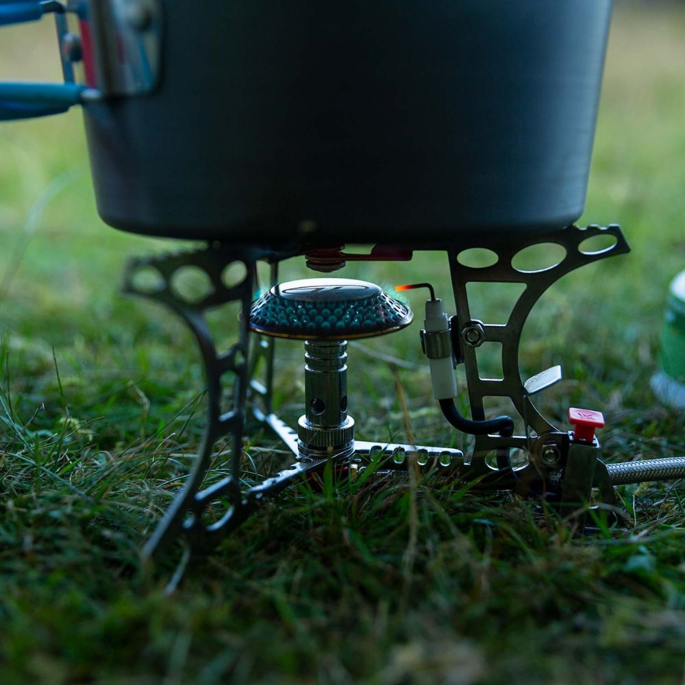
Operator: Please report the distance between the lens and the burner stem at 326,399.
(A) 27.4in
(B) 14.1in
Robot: (B) 14.1in
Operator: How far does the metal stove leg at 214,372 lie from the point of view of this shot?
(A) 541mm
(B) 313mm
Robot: (B) 313mm
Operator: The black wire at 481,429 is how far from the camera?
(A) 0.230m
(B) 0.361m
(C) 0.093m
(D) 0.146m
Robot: (B) 0.361m
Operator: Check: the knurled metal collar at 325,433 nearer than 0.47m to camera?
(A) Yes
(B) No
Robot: (A) Yes
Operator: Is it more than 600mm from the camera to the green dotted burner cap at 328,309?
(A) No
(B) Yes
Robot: (A) No
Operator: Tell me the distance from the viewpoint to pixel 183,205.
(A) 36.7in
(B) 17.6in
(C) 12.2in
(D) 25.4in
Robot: (C) 12.2in
